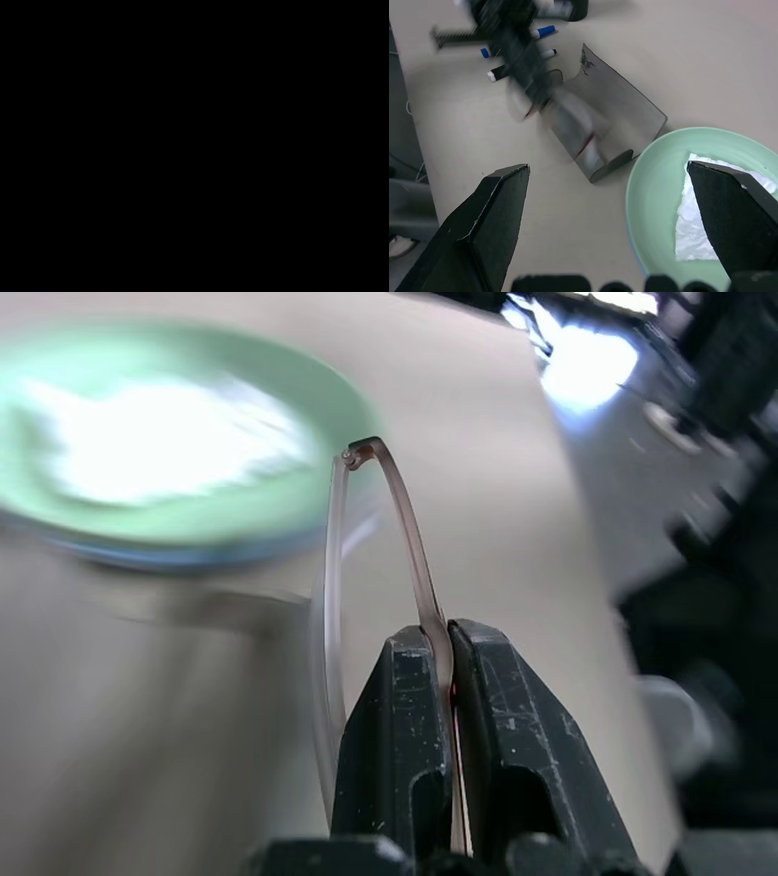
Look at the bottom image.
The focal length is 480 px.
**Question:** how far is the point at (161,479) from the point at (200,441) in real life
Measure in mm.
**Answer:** ~30 millimeters

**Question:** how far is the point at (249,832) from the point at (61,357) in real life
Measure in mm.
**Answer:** ~213 millimeters

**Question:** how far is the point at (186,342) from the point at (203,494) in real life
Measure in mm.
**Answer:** ~97 millimeters

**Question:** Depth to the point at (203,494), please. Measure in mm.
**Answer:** ~200 millimeters

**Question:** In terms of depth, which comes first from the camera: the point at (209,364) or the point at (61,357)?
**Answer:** the point at (61,357)

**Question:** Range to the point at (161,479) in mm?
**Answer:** ~198 millimeters

